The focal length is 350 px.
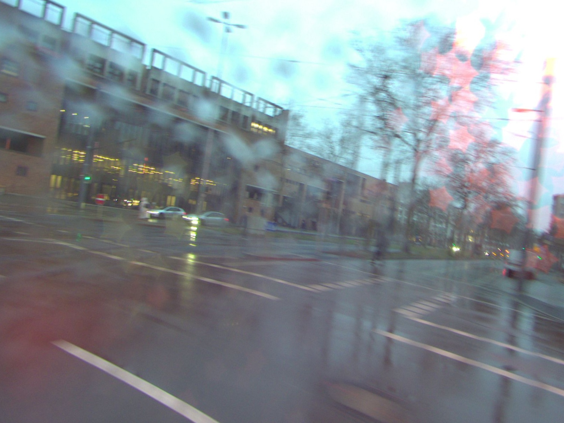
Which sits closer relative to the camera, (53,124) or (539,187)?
(539,187)

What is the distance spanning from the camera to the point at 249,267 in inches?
542

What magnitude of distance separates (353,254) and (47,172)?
117ft

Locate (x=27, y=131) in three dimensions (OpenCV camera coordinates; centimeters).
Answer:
(-2594, -786, 3761)

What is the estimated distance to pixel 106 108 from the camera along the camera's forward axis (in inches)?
1625

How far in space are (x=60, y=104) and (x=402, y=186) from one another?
54.4 m

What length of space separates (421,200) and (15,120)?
60.6 metres

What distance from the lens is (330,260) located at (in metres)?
16.0

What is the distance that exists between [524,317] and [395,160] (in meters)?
25.4

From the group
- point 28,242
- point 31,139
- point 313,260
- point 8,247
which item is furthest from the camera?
point 31,139

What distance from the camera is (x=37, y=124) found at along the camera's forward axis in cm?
3842

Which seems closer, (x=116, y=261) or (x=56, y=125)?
(x=116, y=261)

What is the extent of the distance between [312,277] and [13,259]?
23.1 ft

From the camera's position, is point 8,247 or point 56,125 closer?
point 8,247

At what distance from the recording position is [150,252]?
36.8 feet

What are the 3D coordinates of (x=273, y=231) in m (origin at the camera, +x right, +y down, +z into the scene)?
(-0.31, 0.76, 13.82)

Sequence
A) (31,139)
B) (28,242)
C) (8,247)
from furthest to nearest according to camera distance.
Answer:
(31,139) → (28,242) → (8,247)

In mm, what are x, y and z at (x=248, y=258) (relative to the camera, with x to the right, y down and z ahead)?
(-1247, 1699, 13200)

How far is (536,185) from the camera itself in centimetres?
1596

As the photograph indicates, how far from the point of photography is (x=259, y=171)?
189 feet

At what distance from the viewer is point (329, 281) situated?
9.92 metres

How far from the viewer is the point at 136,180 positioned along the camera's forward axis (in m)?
42.5

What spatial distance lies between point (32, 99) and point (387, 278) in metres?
41.3
